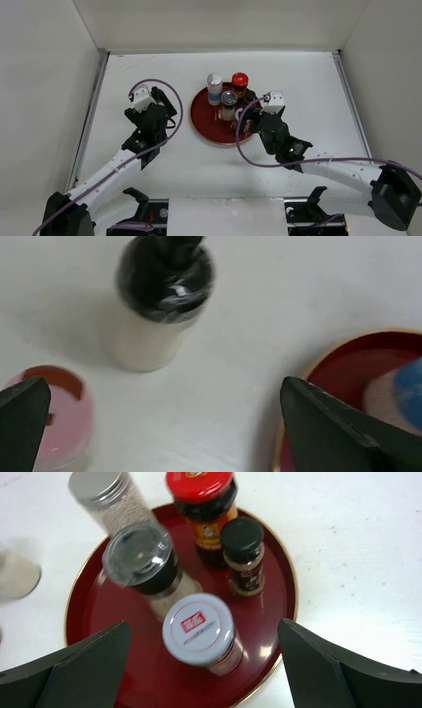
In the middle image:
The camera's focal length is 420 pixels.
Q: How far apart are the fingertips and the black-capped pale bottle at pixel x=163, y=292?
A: 10.2cm
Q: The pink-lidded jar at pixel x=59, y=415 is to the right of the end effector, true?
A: No
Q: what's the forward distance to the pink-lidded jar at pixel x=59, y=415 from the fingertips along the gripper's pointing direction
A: 2.2cm
